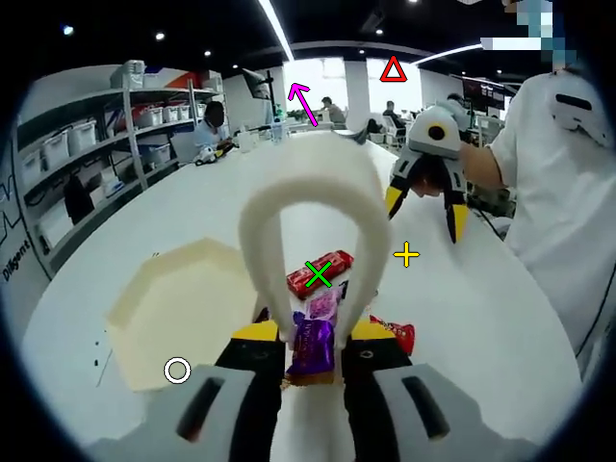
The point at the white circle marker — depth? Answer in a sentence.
Along the camera's viewing axis, the point at the white circle marker is 0.118m out.
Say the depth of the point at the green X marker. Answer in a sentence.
The point at the green X marker has a depth from the camera of 0.207m.
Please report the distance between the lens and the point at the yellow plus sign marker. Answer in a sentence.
From the viewpoint of this photo, the point at the yellow plus sign marker is 0.240m away.
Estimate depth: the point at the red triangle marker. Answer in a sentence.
The depth of the point at the red triangle marker is 3.916m.
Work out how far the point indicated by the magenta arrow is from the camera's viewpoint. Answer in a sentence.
From the viewpoint of this photo, the point indicated by the magenta arrow is 4.347m away.
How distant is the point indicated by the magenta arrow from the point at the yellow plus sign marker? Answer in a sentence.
The actual distance between the point at the yellow plus sign marker and the point indicated by the magenta arrow is close to 5.641m.
